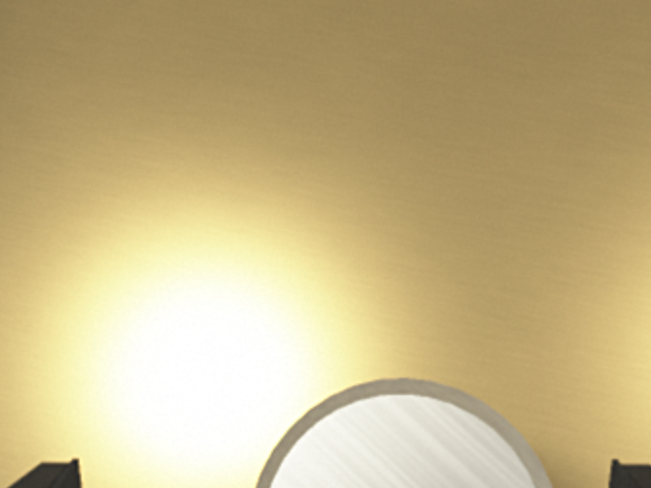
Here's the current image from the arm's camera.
- What distance is the spot at pixel (454, 272) from the camera at? Round it. Say it as you would aloud.
- Twenty-eight centimetres
- Could you estimate how far the spot at pixel (312, 256) is from the camera? Round it. Say it as you would aloud.
- Twenty-nine centimetres
- How far does the spot at pixel (216, 119) lie from the point of view of this shot? Round it. Say it as you would aloud.
- Thirty-one centimetres
- Please determine how far apart the spot at pixel (169, 181) and the spot at pixel (502, 341) are. Round it. Say it as you would aloud.
- Fifteen centimetres
